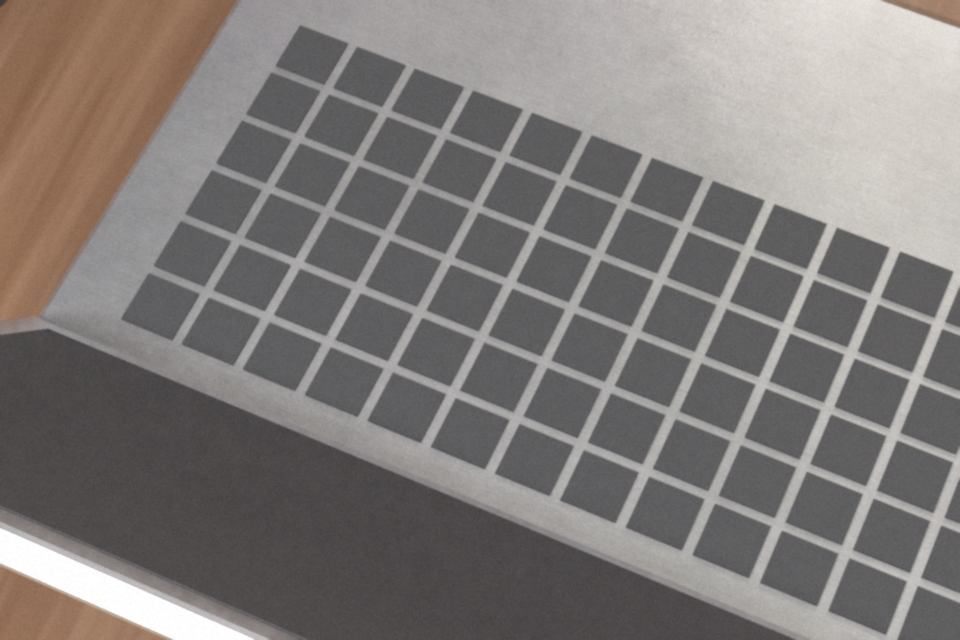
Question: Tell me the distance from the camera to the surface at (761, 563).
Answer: 60.0 cm

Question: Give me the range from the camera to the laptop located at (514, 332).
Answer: 63.2 cm

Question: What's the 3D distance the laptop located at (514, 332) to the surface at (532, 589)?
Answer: 11.6 cm

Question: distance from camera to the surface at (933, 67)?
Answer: 67.9 cm

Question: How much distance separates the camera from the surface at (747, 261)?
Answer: 64.6 cm

